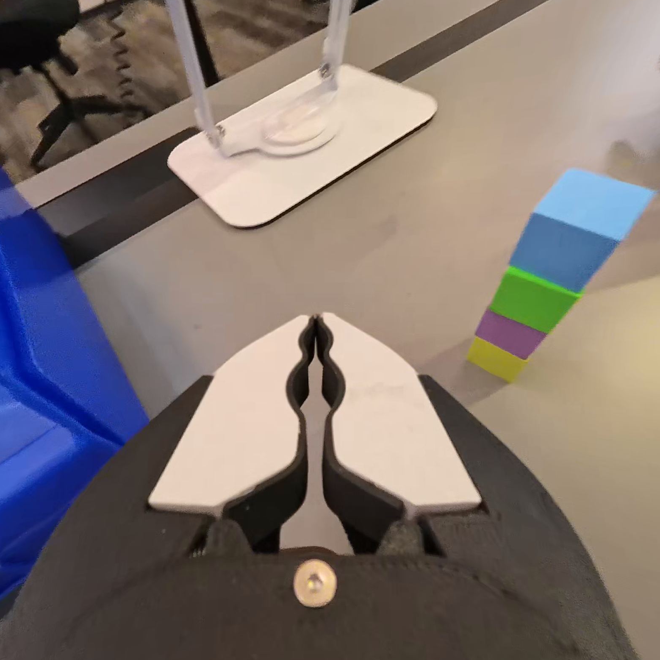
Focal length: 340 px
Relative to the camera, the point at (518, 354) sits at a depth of 16.2 cm.
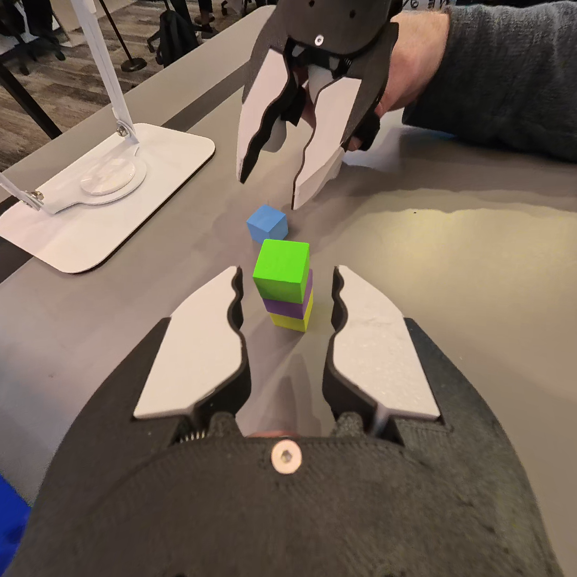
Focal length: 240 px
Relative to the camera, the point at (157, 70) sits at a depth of 229.8 cm.
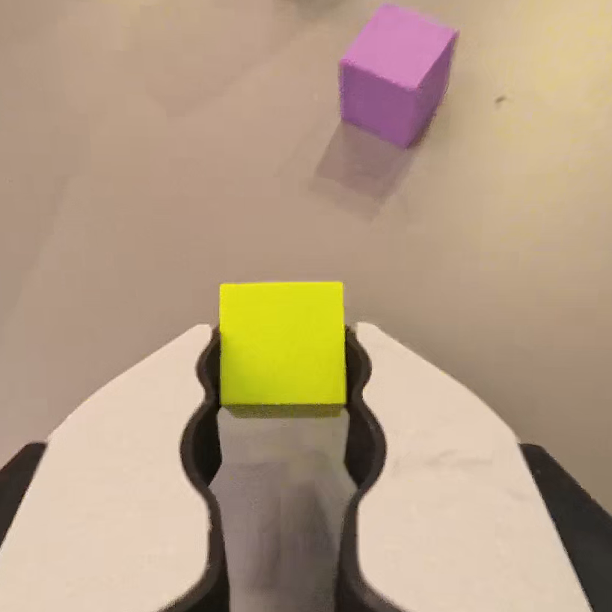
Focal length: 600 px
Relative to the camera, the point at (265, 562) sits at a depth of 15.1 cm.
